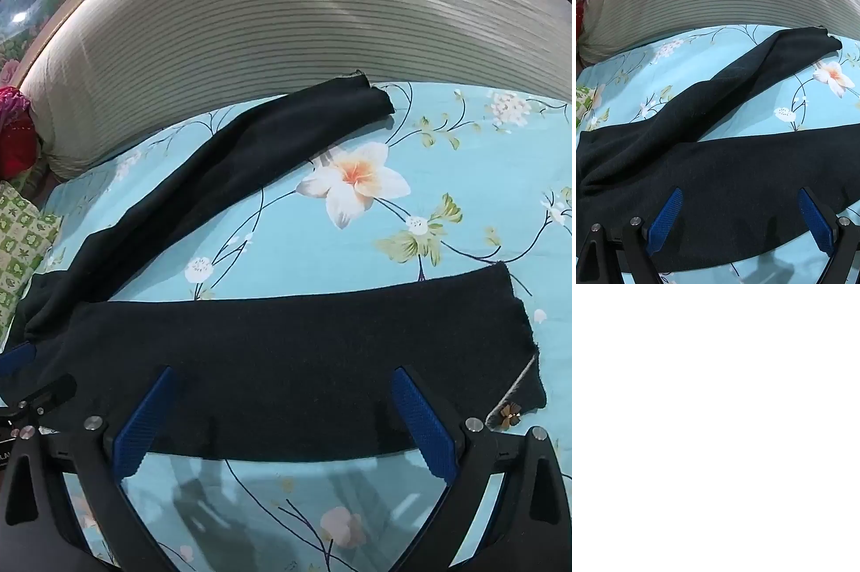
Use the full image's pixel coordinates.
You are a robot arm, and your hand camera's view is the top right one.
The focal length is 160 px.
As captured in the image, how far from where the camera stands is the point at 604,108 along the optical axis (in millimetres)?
312

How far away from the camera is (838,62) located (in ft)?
0.810

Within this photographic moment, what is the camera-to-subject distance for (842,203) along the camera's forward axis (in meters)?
0.154

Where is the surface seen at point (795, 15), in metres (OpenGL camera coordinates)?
(0.198, 0.354, -0.298)

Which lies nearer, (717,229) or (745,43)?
(717,229)

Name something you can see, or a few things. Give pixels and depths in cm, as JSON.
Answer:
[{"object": "bed", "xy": [768, 115], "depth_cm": 24.6}]

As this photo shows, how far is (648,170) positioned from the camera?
221 mm

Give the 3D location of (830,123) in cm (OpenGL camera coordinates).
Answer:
(18.9, 3.3, -22.0)

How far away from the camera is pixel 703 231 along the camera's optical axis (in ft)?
0.561

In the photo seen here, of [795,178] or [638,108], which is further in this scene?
[638,108]

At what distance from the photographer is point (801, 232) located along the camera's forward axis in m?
0.151

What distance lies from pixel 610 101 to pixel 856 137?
0.516m

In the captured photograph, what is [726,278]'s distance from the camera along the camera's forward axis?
0.466 ft

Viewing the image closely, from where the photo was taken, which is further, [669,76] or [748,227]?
[669,76]

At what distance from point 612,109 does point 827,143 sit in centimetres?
42.7

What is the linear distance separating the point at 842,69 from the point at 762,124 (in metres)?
0.235

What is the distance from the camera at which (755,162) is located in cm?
20.0

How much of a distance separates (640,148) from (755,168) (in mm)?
161
